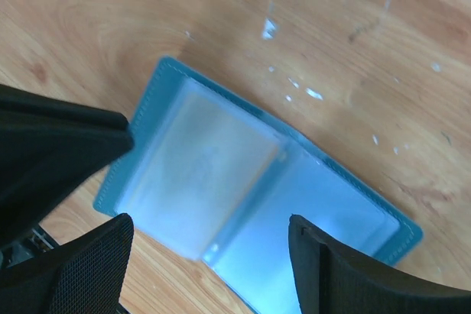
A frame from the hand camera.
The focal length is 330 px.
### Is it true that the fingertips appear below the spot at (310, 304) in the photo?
No.

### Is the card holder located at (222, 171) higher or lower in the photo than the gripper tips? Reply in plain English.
The card holder located at (222, 171) is higher in the photo.

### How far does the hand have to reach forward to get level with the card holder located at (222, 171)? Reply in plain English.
Roughly 0.039 m.

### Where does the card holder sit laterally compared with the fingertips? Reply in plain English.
About 0.006 m right.

